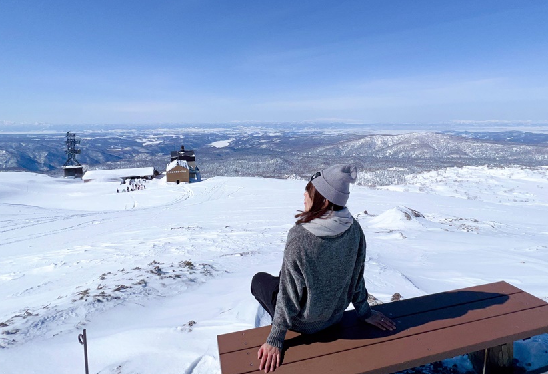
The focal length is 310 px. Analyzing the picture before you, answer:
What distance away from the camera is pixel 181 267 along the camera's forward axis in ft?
23.9

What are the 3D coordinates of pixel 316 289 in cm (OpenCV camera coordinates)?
(32, 74, 234)

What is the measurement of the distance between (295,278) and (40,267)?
893cm

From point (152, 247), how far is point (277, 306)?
849 cm

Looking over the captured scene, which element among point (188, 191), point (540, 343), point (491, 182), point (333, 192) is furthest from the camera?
point (491, 182)

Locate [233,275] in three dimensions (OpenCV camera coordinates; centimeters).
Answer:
(-85, 189, 696)

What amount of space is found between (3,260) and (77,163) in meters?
50.1

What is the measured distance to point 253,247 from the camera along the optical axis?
967cm

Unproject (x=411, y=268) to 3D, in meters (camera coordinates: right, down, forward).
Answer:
(3.20, 1.88, 7.32)

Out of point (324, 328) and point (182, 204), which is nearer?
point (324, 328)

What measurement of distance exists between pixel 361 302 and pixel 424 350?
0.55 metres

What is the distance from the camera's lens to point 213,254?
8995mm

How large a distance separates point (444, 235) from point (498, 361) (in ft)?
31.4

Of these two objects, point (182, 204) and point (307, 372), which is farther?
point (182, 204)

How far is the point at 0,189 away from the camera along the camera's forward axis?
27.3m

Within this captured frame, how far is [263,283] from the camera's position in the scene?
3.02 meters

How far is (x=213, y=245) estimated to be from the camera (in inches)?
396

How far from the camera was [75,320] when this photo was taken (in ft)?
15.9

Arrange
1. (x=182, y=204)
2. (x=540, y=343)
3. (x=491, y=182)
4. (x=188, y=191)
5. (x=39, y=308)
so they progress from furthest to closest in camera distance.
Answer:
(x=491, y=182), (x=188, y=191), (x=182, y=204), (x=39, y=308), (x=540, y=343)

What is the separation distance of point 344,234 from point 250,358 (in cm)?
113

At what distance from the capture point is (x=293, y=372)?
2.23 m

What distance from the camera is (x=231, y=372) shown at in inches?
89.5
